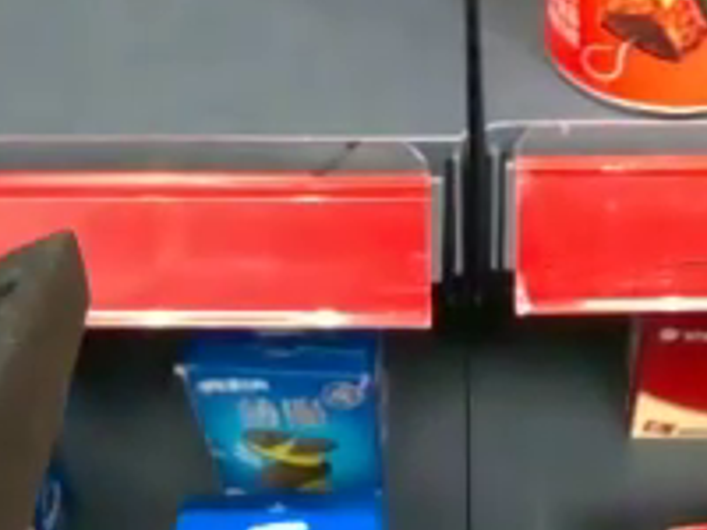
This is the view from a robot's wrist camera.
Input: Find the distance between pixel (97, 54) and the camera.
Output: Around 313 millimeters
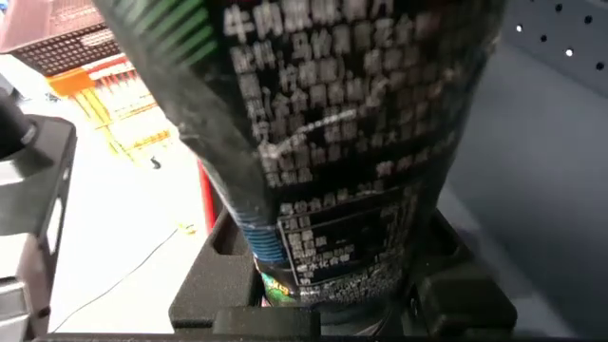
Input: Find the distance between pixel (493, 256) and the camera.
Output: Around 174 millimeters
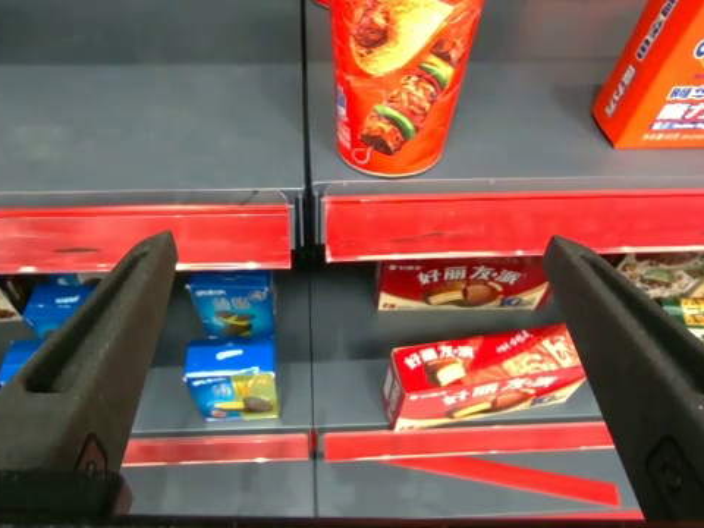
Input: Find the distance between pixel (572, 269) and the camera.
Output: Around 114 millimeters
